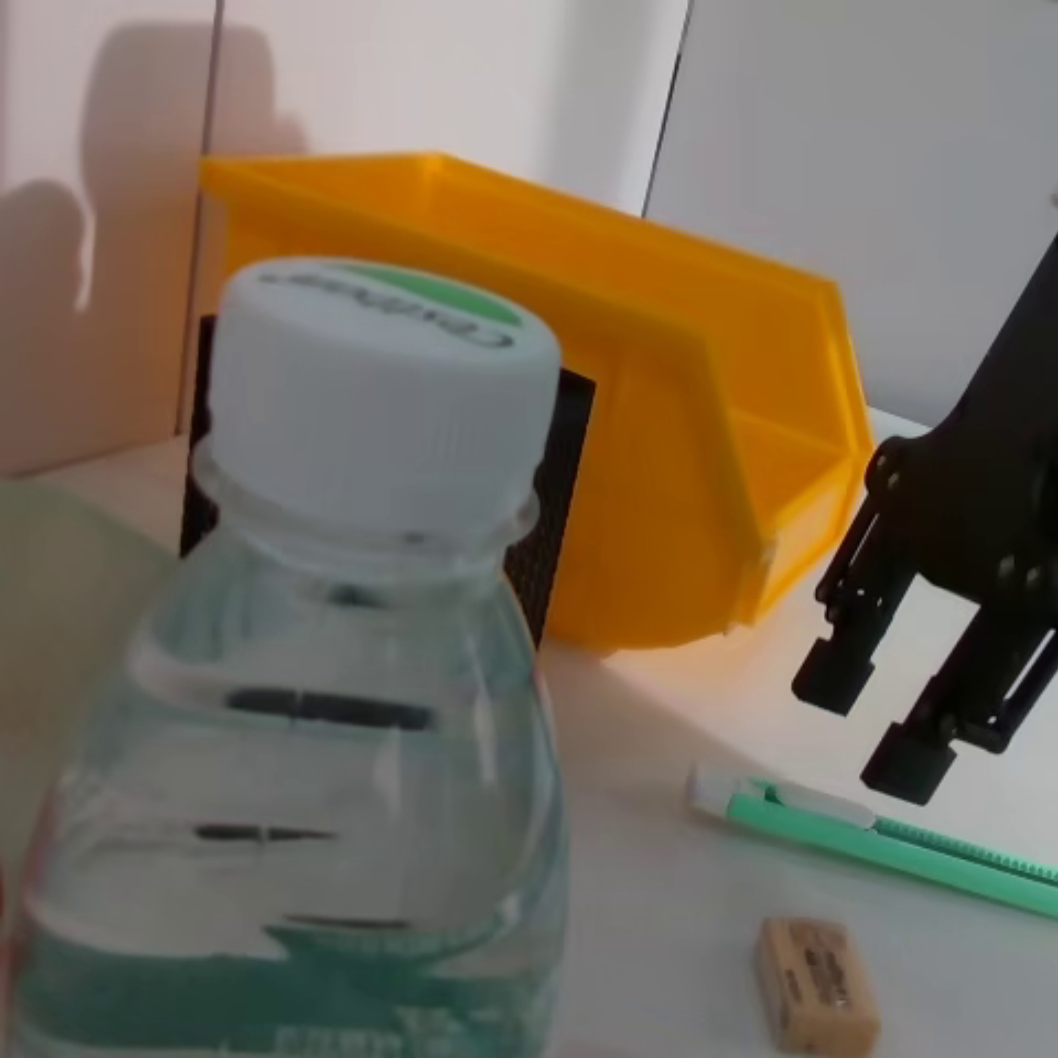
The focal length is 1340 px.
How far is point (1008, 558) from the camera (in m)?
0.332
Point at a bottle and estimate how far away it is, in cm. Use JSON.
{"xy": [320, 677], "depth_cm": 13.2}
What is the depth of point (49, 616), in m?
0.325
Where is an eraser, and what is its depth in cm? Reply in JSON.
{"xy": [821, 1003], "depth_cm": 30.4}
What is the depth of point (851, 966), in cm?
31.8
